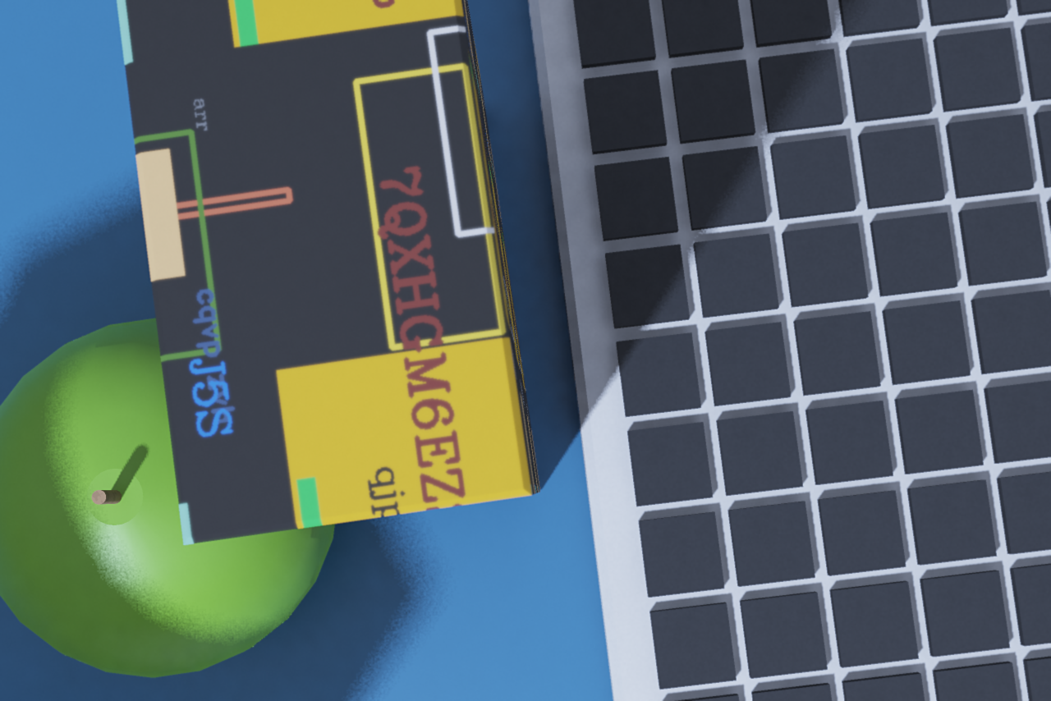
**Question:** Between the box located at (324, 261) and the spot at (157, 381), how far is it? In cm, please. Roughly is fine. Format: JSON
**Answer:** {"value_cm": 13}

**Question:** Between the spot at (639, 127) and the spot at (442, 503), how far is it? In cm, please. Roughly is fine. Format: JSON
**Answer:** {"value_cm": 18}

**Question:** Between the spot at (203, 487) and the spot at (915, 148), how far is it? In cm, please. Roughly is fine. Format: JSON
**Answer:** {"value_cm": 21}

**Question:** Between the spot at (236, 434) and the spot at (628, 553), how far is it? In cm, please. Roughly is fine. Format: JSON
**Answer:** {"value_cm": 17}

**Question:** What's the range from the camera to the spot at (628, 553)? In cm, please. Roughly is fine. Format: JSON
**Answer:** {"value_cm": 33}

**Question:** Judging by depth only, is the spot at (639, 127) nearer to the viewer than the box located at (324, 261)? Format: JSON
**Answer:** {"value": false}

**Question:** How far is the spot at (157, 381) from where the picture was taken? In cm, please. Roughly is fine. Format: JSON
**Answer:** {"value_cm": 29}

